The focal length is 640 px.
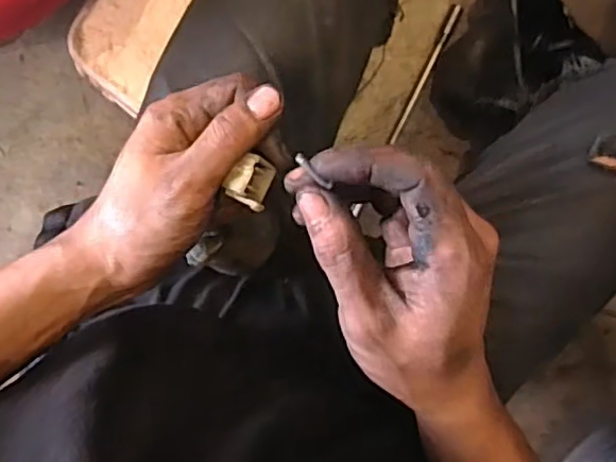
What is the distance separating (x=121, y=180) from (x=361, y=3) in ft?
0.985

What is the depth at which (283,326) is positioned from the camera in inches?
17.30

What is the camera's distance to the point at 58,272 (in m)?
0.301

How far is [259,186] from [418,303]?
87 millimetres

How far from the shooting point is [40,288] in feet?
0.989

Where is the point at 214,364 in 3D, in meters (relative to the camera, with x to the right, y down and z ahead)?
(-0.055, 0.074, 0.361)

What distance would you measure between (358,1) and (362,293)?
31.2cm

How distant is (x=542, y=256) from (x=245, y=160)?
30.2 cm

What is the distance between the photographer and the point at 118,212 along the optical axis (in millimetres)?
291

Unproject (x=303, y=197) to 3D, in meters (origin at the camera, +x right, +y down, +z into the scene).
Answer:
(-0.003, -0.016, 0.274)

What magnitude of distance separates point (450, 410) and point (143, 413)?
0.468 feet

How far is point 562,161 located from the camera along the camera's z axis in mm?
502

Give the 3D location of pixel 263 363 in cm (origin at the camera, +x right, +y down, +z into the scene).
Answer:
(-2.8, 7.7, 38.6)

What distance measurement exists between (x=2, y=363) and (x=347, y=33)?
347 millimetres

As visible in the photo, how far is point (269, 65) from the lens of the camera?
1.542 feet

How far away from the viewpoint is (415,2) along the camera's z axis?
77.4 cm

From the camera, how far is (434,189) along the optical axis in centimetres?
25.8

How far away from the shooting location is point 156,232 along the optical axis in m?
0.286
